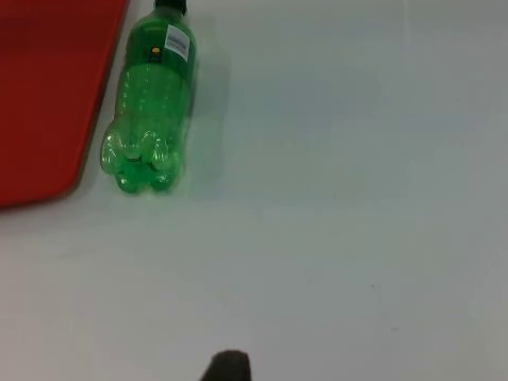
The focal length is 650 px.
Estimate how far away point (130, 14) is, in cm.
67.7
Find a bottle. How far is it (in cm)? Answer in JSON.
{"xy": [144, 143], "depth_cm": 48.9}
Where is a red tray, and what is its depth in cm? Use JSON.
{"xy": [20, 89], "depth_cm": 59.9}
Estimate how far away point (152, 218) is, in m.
0.498
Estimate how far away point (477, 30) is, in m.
0.640
